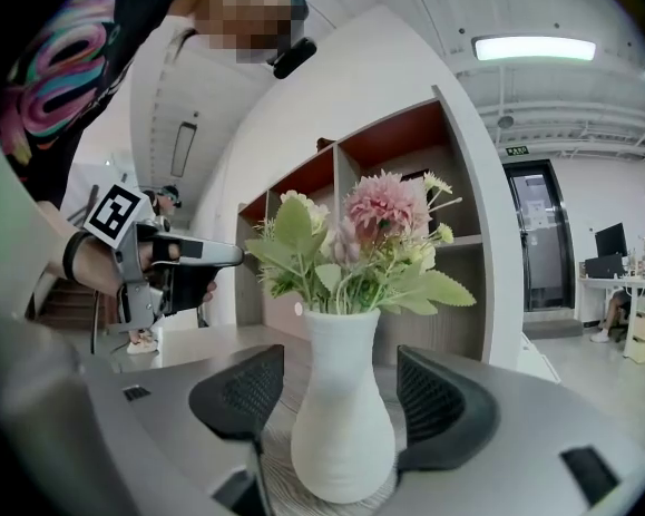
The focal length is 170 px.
Query: Need to know the nearer one: the point at (x=456, y=268) or the point at (x=291, y=401).
Result: The point at (x=291, y=401)
Query: Which has the larger distance to the camera, the point at (x=363, y=155) or the point at (x=206, y=264)?
Result: The point at (x=363, y=155)
Query: Under 90 cm from the camera, the point at (x=274, y=198)? Write 1 for yes and 0 for no.
Result: 1
Query: Which has the larger distance to the camera, the point at (x=191, y=152) or the point at (x=384, y=123)?
Result: The point at (x=191, y=152)
Query: Estimate how far the point at (x=274, y=198) lies from the point at (x=384, y=123) in the physical scene. A rough figure will do.
Result: Approximately 44 cm
